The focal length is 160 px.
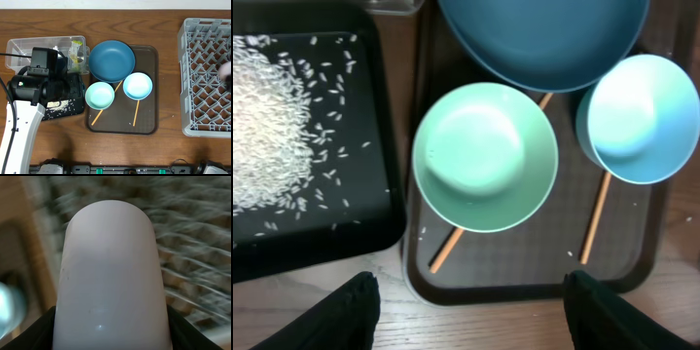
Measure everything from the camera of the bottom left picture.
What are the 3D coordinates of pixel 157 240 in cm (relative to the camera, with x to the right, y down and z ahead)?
(8.8, -4.7, 32.7)

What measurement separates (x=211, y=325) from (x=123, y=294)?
307 millimetres

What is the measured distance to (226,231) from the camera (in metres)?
0.306

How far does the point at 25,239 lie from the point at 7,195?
5.47 inches

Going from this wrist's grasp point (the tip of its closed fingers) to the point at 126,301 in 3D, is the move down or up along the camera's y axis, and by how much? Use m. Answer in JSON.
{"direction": "up", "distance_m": 0.018}

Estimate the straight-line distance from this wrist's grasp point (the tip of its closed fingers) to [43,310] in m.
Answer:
0.320

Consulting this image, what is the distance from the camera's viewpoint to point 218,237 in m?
0.308

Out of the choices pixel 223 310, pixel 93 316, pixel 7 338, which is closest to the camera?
pixel 93 316

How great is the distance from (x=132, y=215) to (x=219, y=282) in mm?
287

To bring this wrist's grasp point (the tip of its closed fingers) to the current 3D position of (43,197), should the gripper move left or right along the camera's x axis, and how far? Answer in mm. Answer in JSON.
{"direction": "left", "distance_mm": 136}

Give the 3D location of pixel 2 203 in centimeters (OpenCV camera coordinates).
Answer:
(-30.5, -15.9, 40.1)

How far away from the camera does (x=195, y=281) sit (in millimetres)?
309

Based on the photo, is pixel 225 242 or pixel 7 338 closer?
pixel 225 242

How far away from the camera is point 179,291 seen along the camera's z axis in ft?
1.029

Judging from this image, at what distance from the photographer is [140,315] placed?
0.068 metres

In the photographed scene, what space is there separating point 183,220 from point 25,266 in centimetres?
37.6

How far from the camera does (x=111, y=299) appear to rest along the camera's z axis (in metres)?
0.067

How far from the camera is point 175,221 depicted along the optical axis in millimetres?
324

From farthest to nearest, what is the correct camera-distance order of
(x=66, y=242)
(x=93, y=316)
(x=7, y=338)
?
(x=7, y=338)
(x=66, y=242)
(x=93, y=316)

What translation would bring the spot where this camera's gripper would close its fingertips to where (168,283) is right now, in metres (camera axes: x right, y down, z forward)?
(0.112, 0.008, 0.228)

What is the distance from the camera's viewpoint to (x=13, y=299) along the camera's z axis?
0.327 metres

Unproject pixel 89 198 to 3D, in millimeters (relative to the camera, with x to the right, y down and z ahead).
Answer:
(-61, -148, 357)

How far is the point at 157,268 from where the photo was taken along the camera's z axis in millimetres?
89

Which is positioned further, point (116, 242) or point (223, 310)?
point (223, 310)

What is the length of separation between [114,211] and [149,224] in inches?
1.00

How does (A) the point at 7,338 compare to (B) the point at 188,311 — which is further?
(A) the point at 7,338

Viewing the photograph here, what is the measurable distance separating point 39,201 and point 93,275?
0.912 ft
